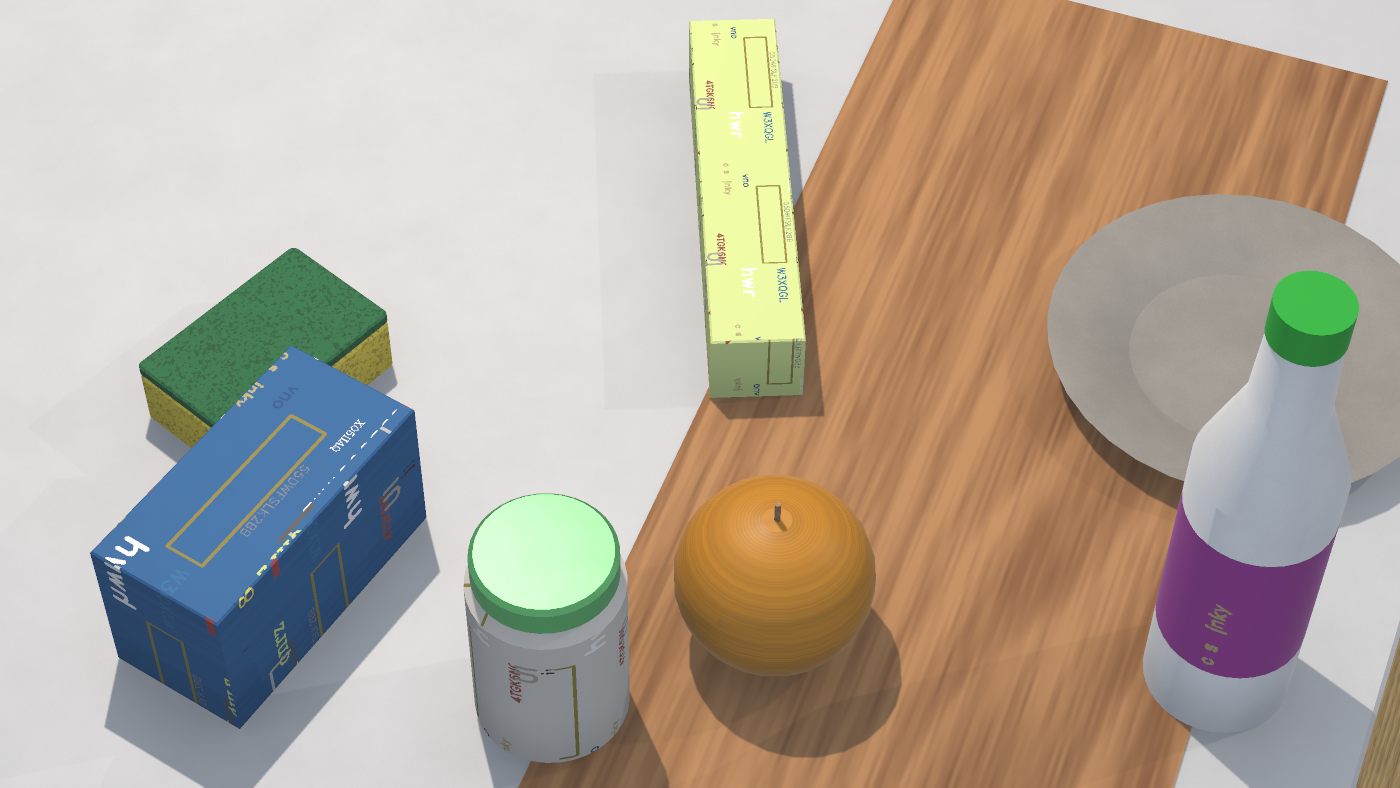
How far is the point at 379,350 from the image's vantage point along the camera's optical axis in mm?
1239

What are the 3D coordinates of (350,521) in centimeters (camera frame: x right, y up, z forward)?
(-14.2, -5.2, 113.9)

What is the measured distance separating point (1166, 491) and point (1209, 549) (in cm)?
16.1

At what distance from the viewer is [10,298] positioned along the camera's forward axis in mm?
1280

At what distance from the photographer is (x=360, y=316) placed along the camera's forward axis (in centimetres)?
122.7

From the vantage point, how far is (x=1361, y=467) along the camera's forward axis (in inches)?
47.36

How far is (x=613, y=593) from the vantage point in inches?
41.79

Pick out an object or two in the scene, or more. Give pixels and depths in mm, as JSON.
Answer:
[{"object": "bottle", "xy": [1256, 520], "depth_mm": 1030}]

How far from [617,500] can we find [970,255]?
21.5 centimetres

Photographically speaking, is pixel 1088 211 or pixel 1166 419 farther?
pixel 1088 211

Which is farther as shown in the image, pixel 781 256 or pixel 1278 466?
pixel 781 256

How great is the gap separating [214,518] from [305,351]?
127mm

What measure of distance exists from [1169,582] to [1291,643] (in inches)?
2.12

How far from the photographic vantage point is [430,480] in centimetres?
121.6

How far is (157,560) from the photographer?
43.15 inches

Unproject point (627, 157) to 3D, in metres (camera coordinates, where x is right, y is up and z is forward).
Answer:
(-0.035, 0.113, 1.340)

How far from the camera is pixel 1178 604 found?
1.09 m
